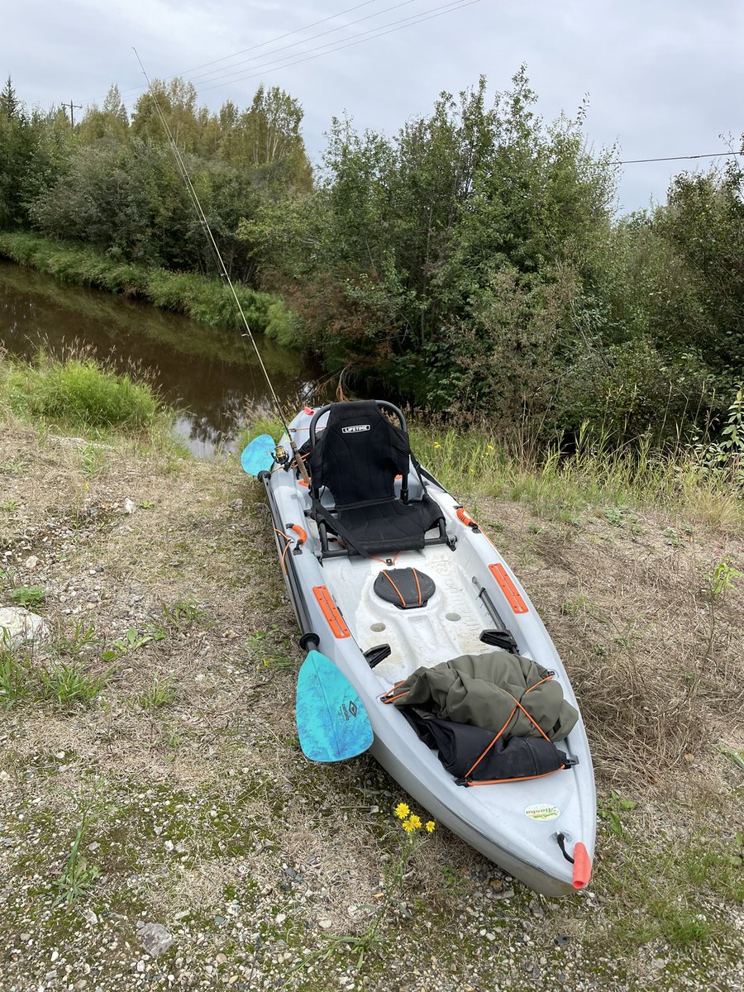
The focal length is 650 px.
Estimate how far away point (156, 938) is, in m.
2.119
